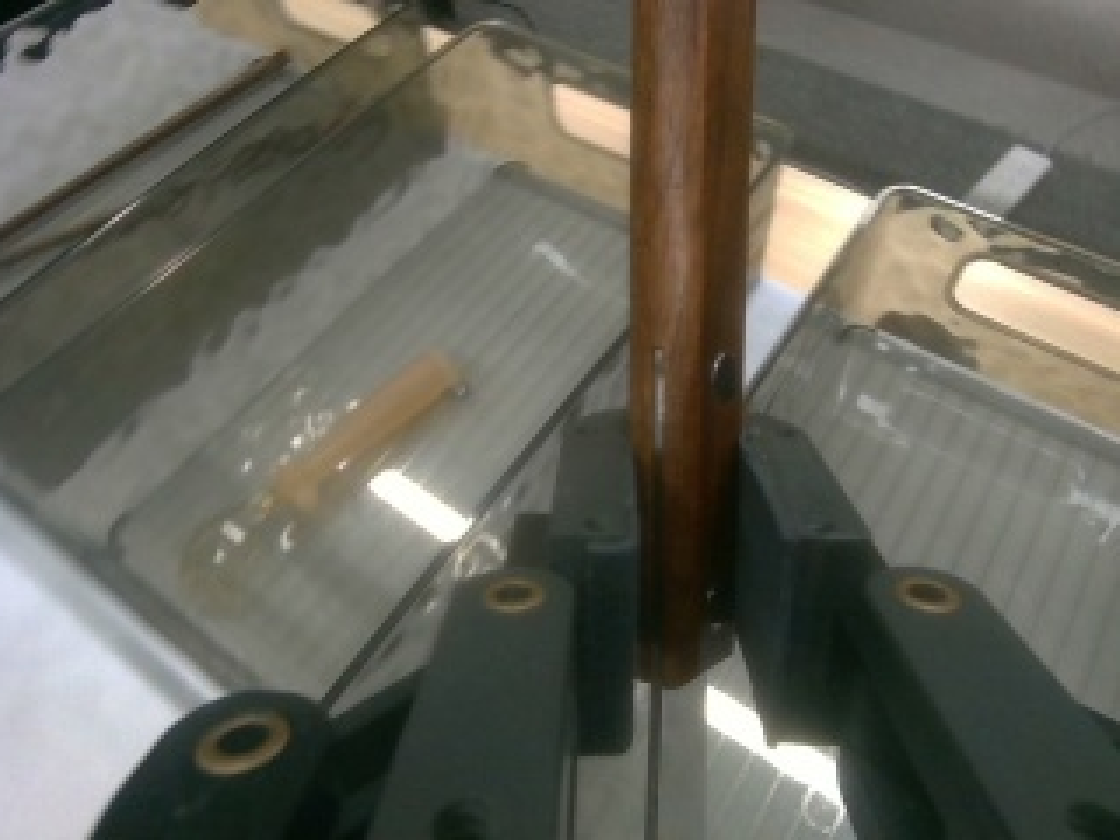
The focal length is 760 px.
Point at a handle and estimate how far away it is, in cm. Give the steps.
Position in the image: (386, 411)
Endpoints: (281, 503), (449, 360)
Size in pixels = sqrt((449 - 281)^2 + (503 - 360)^2) = 221 px
Physical size: about 8.3 cm
Distance = focal length * physical size / size in pixels = 760 * 8.3 / 221 = 28.5 cm
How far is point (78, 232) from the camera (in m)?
0.378
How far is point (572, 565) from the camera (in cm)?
7.5
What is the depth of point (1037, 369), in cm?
29.5
